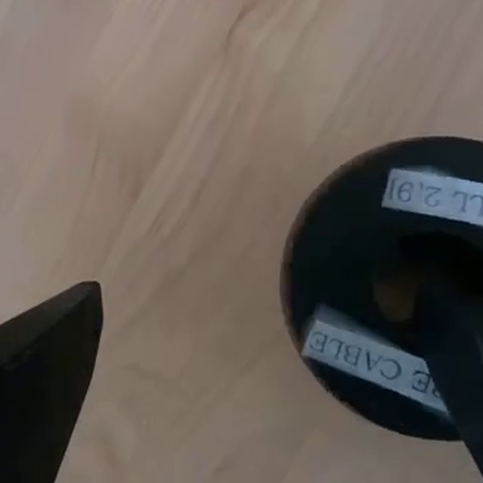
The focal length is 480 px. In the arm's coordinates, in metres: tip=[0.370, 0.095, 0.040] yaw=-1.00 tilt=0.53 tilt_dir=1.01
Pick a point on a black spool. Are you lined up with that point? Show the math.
Black spool: pixel (336, 259)
Going straight down, the gripper lands at: (277, 300)
Gap right in the image ≈ 0.018 m
Gap up in the image ≈ 0.011 m
Image right, in the arm's axes = (cos(yaw), sin(yaw)) = (cos(-1.00), sin(-1.00)) = (0.540, -0.841)
Image up, in the arm's axes = (-sin(yaw), cos(yaw)) = (0.841, 0.540)
Move = gap right · image right + gap up · image up = 0.018 · (0.540, -0.841) + 0.011 · (0.841, 0.540) = (0.019, -0.009) m
Goal = tip + move = (0.370, 0.095) + (0.019, -0.009) = (0.389, 0.086) m
Length of the move = √(0.019² + (-0.009)²) = 0.021 m
Lined up (within 0.02 m)? 0.021 ≥ 0.02, so no
